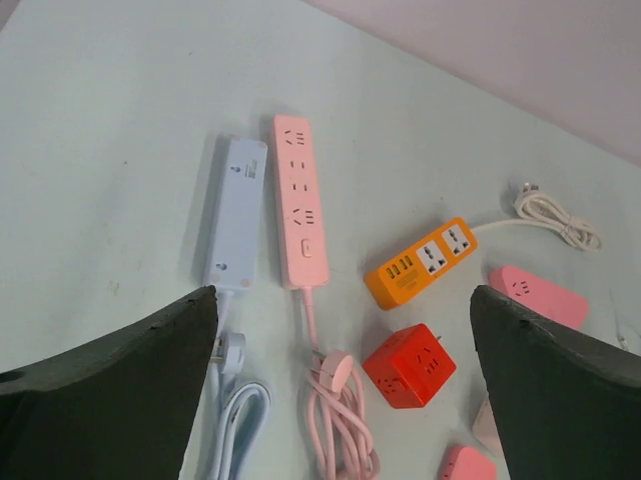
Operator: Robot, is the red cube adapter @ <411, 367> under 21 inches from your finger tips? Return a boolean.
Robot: true
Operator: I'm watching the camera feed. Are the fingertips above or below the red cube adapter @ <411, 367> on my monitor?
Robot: above
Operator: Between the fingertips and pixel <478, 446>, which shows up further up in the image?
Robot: the fingertips
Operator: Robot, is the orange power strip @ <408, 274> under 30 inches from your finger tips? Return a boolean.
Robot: true
